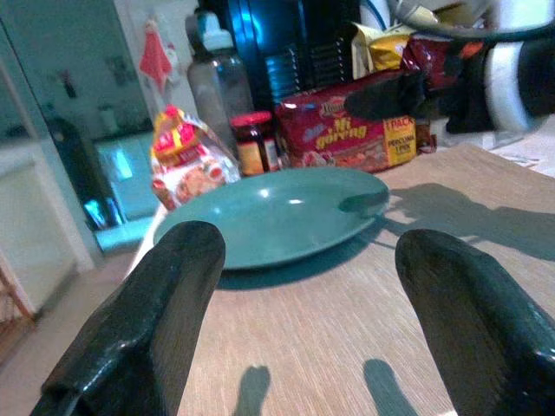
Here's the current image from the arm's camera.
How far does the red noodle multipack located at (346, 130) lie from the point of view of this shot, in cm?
44.5 centimeters.
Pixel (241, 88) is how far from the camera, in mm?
531 millimeters.
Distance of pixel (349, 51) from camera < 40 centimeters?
No.
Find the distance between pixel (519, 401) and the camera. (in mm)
58 millimeters.
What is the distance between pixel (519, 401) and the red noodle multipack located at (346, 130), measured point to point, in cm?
41.1 centimeters.
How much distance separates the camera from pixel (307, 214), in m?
0.373 meters.
